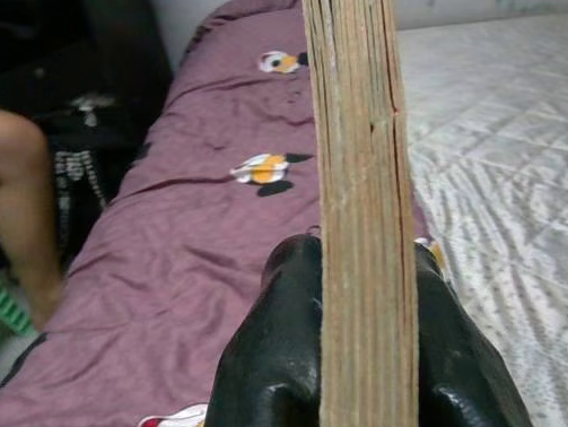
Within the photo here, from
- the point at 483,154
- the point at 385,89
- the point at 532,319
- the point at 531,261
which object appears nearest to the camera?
the point at 385,89

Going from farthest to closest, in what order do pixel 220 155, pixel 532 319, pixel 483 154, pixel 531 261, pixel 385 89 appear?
pixel 220 155 > pixel 483 154 > pixel 531 261 > pixel 532 319 > pixel 385 89

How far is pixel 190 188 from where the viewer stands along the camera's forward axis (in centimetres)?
76.3

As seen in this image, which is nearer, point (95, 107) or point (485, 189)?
point (485, 189)

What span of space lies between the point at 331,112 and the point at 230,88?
1015 millimetres

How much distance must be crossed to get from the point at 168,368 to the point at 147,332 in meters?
0.063

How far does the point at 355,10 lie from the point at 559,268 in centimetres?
55.2

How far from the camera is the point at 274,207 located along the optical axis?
67.6cm

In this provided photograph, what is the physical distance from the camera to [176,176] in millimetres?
792

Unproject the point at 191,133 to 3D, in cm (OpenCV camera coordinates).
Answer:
(-17.9, -15.4, 91.5)

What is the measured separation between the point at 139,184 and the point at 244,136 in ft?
0.683

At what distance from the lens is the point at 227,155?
0.825 meters

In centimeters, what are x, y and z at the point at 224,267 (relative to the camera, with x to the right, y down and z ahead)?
(-7.4, 6.8, 57.8)

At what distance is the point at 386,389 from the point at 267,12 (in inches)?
51.77

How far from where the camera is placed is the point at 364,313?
62mm

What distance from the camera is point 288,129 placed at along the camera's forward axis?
2.827 ft

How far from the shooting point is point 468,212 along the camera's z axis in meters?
0.622

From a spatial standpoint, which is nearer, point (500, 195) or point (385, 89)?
point (385, 89)

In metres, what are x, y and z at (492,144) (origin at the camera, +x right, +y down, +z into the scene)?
(0.352, -0.117, 0.753)

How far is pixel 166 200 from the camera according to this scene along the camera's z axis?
0.743 metres

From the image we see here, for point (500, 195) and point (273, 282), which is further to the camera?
point (500, 195)

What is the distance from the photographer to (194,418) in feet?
1.344
